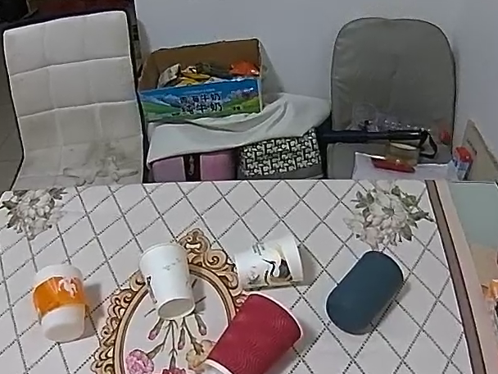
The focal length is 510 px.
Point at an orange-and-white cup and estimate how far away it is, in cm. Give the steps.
Location: (60, 289)
Edges: (53, 265), (67, 341)
Size in the image = √((67 - 53)² + (341 - 265)²) = 77 px
True size ≈ 10.9 cm
Distance from the camera = focal length × true size / size in the image = 510 × 10.9 / 77 = 72.2 cm
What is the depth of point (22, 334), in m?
0.694
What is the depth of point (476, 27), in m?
1.279
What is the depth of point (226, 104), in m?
1.388
